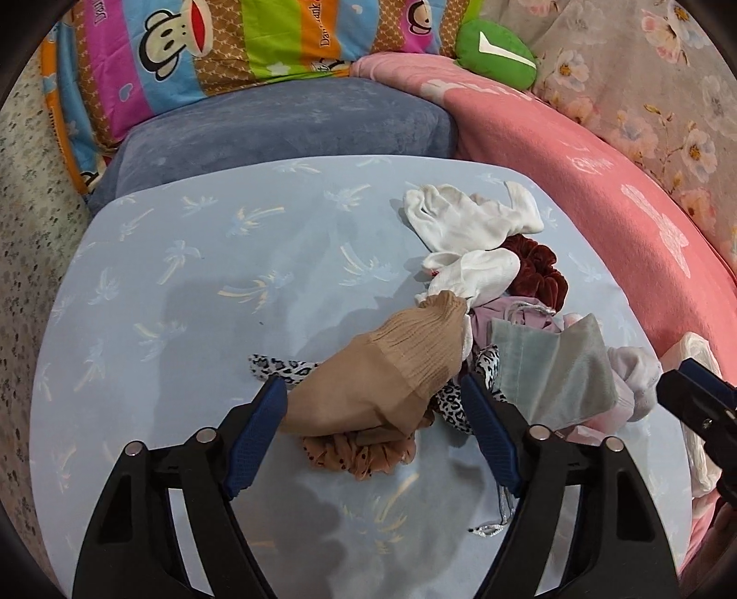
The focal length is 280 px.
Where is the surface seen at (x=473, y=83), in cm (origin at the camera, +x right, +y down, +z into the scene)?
(27.5, -61.1, 58.4)

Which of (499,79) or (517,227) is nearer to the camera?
(517,227)

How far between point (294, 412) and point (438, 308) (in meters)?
0.08

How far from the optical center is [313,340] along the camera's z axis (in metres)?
0.18

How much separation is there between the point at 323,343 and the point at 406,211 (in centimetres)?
14.0

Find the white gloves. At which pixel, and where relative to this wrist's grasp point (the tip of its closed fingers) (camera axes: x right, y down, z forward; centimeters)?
(465, 221), offset (7.8, -10.4, 9.8)

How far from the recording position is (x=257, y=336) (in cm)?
17.3

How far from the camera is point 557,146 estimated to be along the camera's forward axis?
1.273 ft

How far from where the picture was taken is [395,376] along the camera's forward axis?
0.395 feet

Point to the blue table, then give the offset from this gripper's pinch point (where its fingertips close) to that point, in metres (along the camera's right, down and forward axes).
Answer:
(184, 299), offset (-0.146, -0.037, 0.052)

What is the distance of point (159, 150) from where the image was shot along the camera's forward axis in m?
0.32

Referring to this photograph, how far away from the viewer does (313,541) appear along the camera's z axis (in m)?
0.11

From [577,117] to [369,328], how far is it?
120.2 cm

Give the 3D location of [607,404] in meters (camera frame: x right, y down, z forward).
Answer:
(0.131, 0.058, 0.112)

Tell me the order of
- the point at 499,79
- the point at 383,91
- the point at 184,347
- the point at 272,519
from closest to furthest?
the point at 272,519, the point at 184,347, the point at 383,91, the point at 499,79

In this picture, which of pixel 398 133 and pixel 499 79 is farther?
pixel 499 79

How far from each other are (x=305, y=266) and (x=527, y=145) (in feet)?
1.58

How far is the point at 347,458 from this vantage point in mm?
126

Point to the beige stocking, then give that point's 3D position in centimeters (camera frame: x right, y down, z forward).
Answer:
(382, 373), at (0.3, 3.1, 12.0)

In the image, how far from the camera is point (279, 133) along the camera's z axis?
1.242 feet
